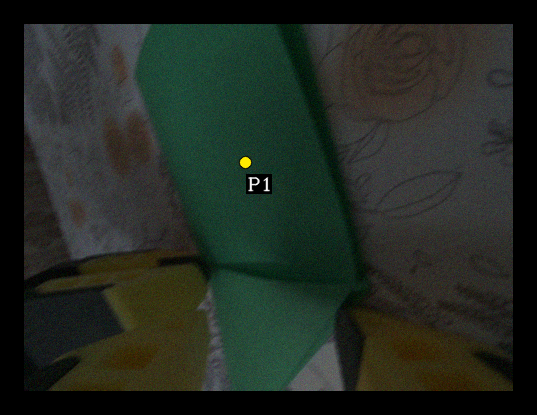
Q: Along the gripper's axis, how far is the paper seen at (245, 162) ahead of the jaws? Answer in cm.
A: ~3.1 cm.
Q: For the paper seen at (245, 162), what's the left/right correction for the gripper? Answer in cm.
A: Left 1.0 cm.
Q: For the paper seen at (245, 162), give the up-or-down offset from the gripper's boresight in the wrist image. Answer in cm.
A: Up 4.2 cm.
